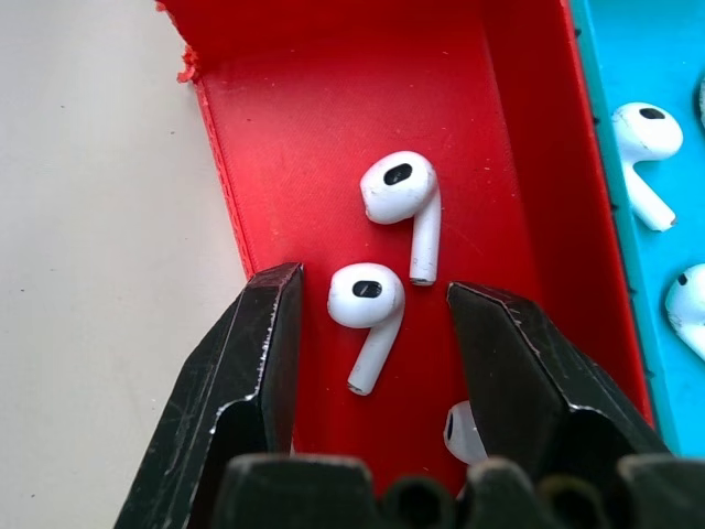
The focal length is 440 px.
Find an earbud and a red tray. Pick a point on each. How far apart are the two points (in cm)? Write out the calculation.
Earbud: at (366, 297), depth ~ 9.2 cm
Red tray: at (314, 87), depth ~ 10.5 cm
Offset in the image plane ~ 5.1 cm
Depth offset = 10.5 - 9.2 = 1.3 cm
Total distance = sqrt(offset in the image plane**2 + depth offset**2) = sqrt(5.1**2 + 1.3**2) = 5.3 cm
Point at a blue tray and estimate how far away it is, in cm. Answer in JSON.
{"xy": [642, 46], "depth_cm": 10.7}
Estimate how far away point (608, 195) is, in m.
0.080
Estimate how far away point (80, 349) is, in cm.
10.3
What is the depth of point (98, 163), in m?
0.103
